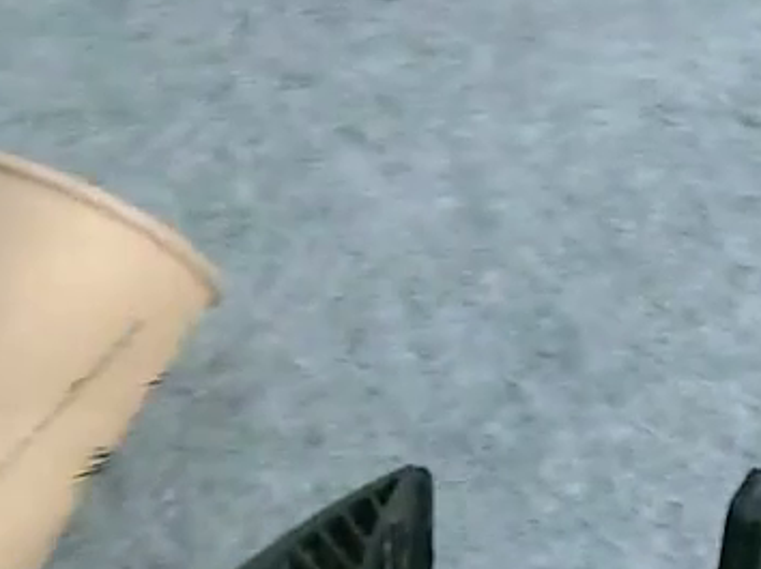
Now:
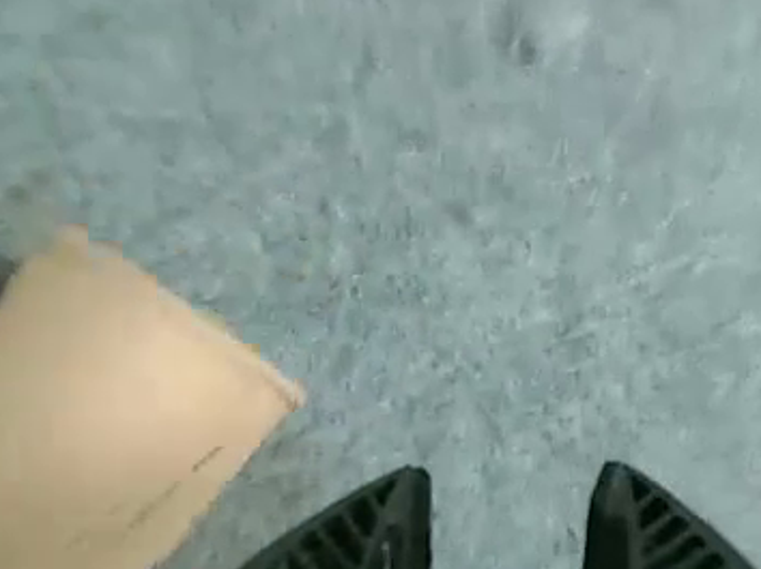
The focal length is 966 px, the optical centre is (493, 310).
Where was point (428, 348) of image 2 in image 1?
[346, 252]
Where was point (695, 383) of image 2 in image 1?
[604, 236]
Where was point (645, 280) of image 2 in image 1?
[540, 157]
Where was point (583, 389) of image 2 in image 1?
[499, 261]
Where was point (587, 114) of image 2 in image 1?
[458, 29]
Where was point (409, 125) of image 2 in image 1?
[292, 68]
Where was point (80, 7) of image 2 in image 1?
out of view
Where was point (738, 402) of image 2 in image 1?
[648, 244]
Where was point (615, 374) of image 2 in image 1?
[527, 242]
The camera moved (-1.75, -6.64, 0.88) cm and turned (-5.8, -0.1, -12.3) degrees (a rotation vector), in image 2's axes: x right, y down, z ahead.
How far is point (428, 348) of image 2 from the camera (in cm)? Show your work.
Same point in image 1: (346, 252)
Lens distortion: small
Without the rotation = (346, 252) rotated by (5.8, 0.1, 12.3) degrees = (372, 123)
Disparity in y = 123 − 348 = -225 px
Pixels from centre = 123 − 310 = -187 px
Depth = (focal length × move down − pixels from centre × move ahead) ÷ disparity = (966 × (-6.64) − (-187) × 0.88) ÷ (-225) = (-6414.24 − (-164.56)) ÷ (-225) = -6249.68 ÷ (-225) = 27.8 cm
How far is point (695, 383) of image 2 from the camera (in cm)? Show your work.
Same point in image 1: (604, 236)
Lens distortion: small
Without the rotation = (604, 236) rotated by (5.8, 0.1, 12.3) degrees = (631, 163)
Disparity in y = 163 − 383 = -220 px
Pixels from centre = 163 − 310 = -147 px
Depth = (focal length × move down − pixels from centre × move ahead) ÷ disparity = (966 × (-6.64) − (-147) × 0.88) ÷ (-220) = (-6414.24 − (-129.36)) ÷ (-220) = -6284.88 ÷ (-220) = 28.6 cm
